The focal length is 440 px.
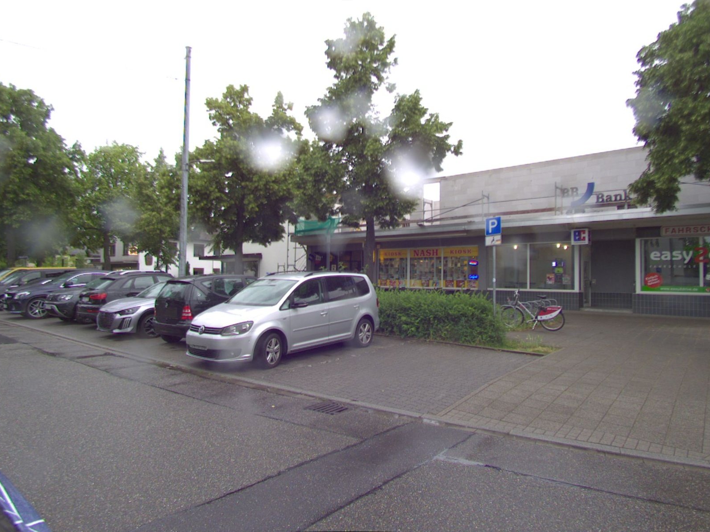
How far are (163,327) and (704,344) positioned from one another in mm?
11937

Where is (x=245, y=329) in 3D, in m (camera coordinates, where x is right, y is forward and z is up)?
(-1.83, 7.36, -1.03)

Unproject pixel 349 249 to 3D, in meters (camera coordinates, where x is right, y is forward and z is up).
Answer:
(-0.30, 26.27, 0.92)

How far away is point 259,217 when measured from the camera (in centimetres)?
2471

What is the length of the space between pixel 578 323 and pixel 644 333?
8.68 feet

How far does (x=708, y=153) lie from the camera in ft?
33.4

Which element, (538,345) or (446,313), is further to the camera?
(446,313)

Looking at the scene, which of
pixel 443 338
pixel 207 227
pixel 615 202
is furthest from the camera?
pixel 207 227

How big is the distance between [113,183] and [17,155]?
997 centimetres

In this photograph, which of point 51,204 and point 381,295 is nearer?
point 381,295

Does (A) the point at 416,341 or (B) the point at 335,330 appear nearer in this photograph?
(B) the point at 335,330

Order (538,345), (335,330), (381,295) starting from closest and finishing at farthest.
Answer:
(335,330) → (538,345) → (381,295)

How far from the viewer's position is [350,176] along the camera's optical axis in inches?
766

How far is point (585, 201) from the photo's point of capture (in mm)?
16955

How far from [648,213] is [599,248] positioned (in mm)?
3833

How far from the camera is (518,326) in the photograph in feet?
40.9

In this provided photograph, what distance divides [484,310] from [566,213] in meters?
10.5

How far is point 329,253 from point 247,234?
4528 millimetres

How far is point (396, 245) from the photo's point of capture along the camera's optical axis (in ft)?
79.5

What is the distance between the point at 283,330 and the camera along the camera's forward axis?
7761 millimetres

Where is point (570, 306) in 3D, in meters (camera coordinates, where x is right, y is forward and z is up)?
(8.99, 18.59, -1.64)

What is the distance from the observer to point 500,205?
20.3m

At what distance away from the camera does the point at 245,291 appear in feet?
29.1
